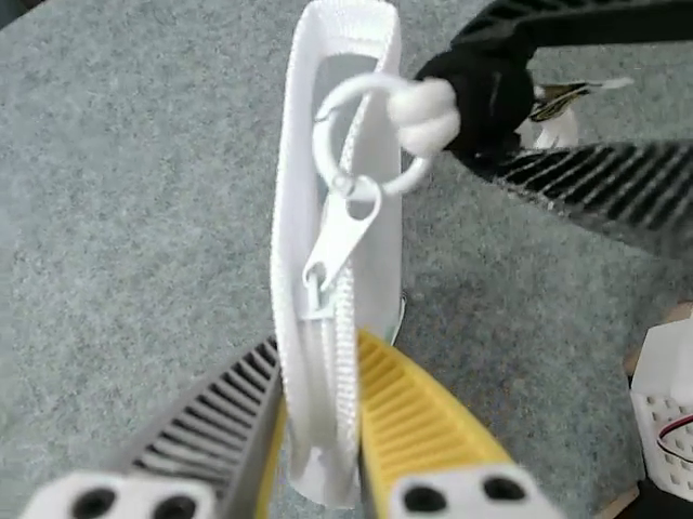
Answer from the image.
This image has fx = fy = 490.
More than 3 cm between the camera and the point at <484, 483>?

yep

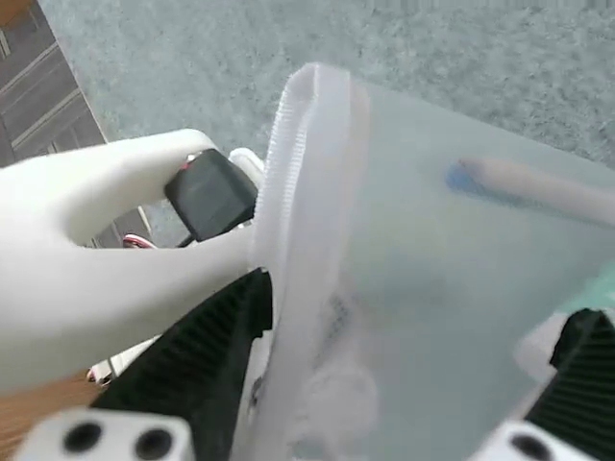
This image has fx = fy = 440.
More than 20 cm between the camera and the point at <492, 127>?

yep

